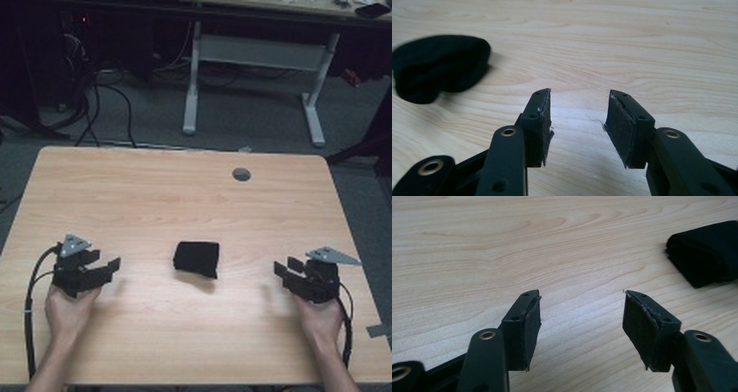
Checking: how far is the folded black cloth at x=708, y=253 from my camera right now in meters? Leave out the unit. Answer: 0.168
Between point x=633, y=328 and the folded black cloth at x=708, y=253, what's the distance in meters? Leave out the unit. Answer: 0.141
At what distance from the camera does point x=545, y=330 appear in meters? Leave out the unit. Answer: 0.128
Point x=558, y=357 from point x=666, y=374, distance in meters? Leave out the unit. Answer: 0.076
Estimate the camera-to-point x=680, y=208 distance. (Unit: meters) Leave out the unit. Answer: 0.283
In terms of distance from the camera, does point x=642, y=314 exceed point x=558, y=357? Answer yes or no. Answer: No.
